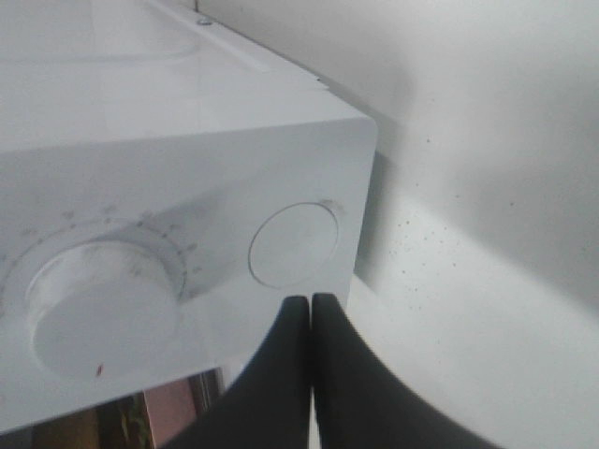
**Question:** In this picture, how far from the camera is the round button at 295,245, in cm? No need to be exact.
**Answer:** About 16 centimeters

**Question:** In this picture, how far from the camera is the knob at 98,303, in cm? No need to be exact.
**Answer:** About 12 centimeters

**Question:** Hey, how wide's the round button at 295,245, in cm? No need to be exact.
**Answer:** About 3 centimeters

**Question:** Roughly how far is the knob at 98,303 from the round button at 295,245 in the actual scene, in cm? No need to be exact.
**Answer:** About 7 centimeters

